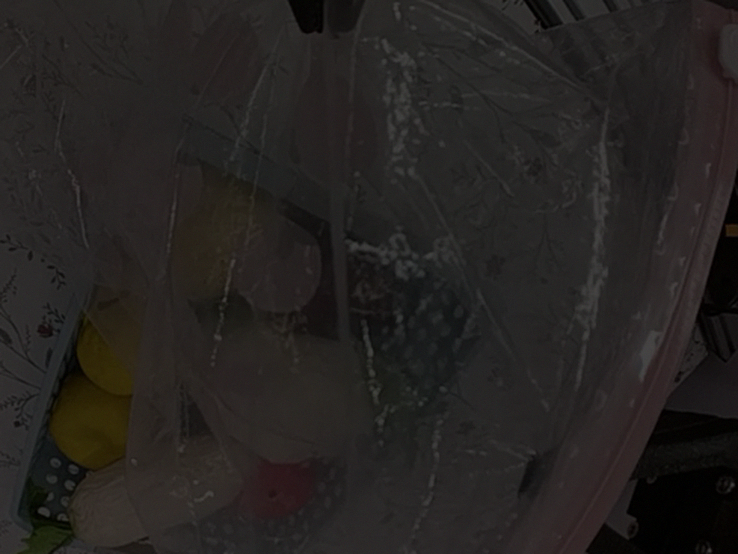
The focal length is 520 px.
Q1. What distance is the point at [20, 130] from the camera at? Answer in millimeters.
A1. 236 millimeters.

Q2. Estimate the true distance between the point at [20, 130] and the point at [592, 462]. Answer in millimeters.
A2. 305 millimeters.

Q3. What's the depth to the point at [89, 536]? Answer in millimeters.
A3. 251 millimeters.

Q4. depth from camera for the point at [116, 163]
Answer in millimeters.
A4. 249 millimeters.

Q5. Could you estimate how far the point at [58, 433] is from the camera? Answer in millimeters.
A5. 274 millimeters.

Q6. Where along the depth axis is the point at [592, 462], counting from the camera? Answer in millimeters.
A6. 86 millimeters.

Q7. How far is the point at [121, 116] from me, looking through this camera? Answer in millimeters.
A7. 244 millimeters.

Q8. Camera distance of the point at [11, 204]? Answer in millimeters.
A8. 253 millimeters.

